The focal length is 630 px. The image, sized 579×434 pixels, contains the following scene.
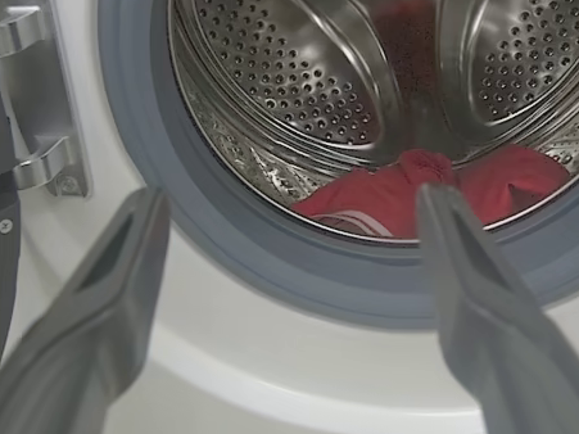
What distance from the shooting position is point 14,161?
334 millimetres

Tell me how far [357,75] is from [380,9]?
8.1 centimetres

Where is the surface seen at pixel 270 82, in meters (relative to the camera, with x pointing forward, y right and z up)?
(0.751, -0.024, 0.161)

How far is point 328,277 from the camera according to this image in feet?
1.35

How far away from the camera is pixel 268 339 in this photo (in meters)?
0.44

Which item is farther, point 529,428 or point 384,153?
point 384,153

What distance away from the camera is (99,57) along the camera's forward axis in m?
0.35

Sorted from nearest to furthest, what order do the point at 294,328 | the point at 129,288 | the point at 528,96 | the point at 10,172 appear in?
the point at 129,288
the point at 10,172
the point at 294,328
the point at 528,96

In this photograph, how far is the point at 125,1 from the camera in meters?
0.33

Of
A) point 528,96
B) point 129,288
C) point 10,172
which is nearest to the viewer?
point 129,288

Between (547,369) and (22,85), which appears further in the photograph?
(22,85)

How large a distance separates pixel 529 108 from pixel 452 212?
0.69m

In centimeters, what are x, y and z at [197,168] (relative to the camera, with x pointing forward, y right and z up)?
(40.4, -5.9, 3.1)

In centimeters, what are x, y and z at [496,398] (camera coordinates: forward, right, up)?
(7.4, 2.4, -2.1)

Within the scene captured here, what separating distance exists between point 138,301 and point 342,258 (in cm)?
35.5

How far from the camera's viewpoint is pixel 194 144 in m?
0.42

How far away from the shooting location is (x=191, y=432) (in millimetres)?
467

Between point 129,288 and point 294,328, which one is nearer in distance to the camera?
point 129,288

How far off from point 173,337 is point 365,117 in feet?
1.35

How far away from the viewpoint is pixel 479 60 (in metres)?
0.71

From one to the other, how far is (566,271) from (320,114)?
1.440ft

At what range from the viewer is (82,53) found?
1.143ft

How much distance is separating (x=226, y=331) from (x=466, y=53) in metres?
0.45
